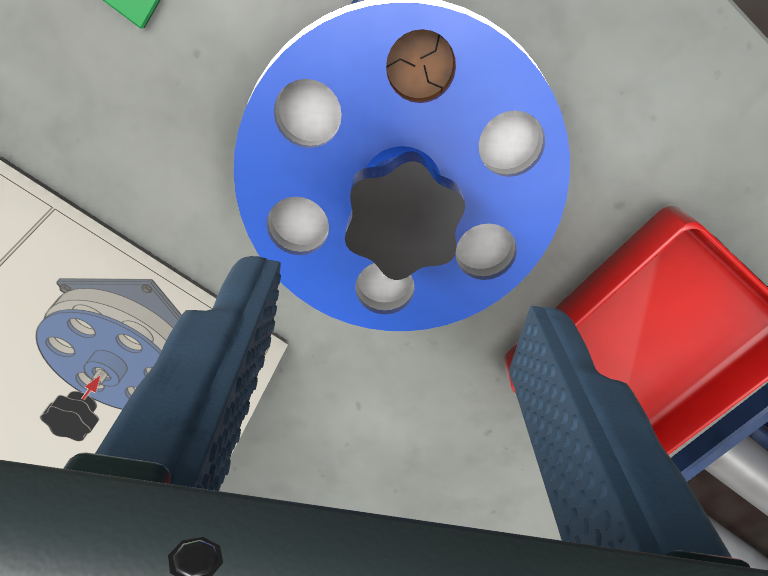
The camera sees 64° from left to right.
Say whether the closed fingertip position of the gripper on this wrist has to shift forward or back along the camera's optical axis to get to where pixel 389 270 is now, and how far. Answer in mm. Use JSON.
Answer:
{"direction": "forward", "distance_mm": 73}

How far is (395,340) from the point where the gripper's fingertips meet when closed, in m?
0.214

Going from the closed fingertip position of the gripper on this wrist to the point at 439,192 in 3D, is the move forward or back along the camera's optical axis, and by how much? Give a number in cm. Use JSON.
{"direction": "forward", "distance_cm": 6.0}

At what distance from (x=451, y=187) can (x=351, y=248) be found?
0.042m

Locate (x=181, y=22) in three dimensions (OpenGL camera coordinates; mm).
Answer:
(-95, 125, -288)

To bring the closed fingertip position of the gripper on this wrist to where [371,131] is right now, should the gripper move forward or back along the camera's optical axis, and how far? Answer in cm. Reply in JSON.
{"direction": "forward", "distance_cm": 9.4}

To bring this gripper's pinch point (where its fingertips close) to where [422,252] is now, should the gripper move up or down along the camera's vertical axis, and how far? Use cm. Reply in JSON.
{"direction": "up", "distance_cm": 2.0}

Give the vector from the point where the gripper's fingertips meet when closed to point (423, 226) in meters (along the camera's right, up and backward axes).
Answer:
(0.010, 0.029, -0.066)

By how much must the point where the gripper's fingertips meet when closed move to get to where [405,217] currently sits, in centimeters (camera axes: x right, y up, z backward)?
(0.4, 3.2, -6.4)

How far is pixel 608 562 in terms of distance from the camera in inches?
2.54

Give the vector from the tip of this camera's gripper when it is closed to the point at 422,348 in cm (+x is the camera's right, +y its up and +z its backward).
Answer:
(1.9, -2.9, -21.5)

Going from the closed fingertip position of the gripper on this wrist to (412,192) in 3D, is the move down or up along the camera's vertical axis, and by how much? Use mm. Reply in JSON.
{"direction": "up", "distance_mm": 40}

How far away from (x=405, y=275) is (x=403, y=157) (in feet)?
0.140

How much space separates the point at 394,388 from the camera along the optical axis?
0.380 metres

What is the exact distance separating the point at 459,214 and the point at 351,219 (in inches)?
1.50

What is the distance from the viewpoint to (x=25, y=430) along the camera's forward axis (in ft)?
0.891

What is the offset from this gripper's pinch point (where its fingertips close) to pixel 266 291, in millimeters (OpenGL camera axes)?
(-29, 7, 22)

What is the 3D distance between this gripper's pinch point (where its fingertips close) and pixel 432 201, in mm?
73

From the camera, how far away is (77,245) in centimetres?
31.6

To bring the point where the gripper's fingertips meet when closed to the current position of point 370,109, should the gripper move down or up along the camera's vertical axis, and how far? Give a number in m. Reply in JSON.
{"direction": "up", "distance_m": 0.078}
